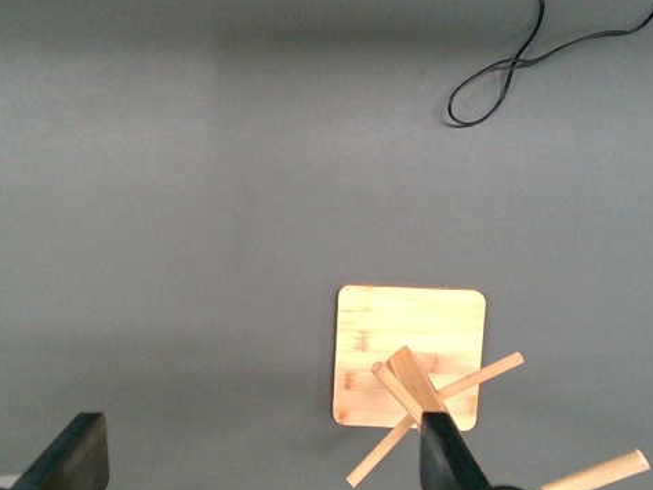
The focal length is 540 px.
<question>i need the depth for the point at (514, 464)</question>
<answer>That's 0.624 m.</answer>
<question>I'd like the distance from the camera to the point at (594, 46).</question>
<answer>Roughly 0.577 m from the viewpoint.</answer>
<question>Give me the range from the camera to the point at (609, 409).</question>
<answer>Around 0.620 m.</answer>
